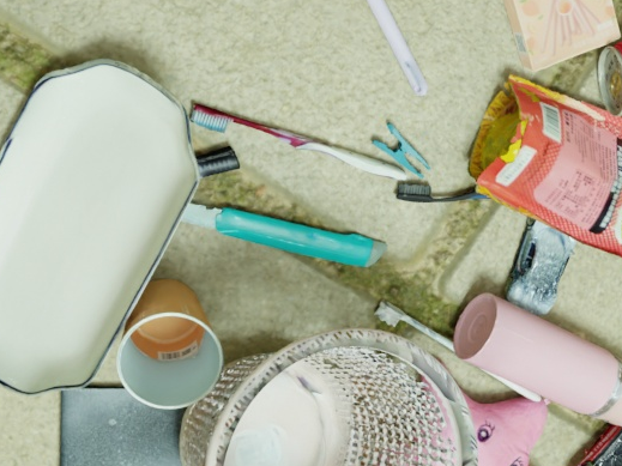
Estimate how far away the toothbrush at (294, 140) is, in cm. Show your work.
Opposite edges: (190, 112), (408, 179)
Real size across the line of sight ≈ 18.9 cm
Size in pixels = √((408 − 190)² + (179 − 112)²) = 228 px
Focal length ≈ 1100 px
Depth = focal length × real size ÷ size in pixels = 1100 × 18.9 ÷ 228 = 91.2 cm
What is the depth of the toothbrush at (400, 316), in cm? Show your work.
Opposite edges: (376, 305), (534, 401)
Real size across the line of sight ≈ 16.9 cm
Size in pixels = √((534 − 376)² + (401 − 305)²) = 185 px
Depth = focal length × real size ÷ size in pixels = 1100 × 16.9 ÷ 185 = 100.5 cm
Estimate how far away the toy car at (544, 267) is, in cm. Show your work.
Opposite edges: (553, 228), (524, 309)
Real size across the line of sight ≈ 7.8 cm
Size in pixels = √((553 − 524)² + (309 − 228)²) = 86 px
Depth = focal length × real size ÷ size in pixels = 1100 × 7.8 ÷ 86 = 99.8 cm
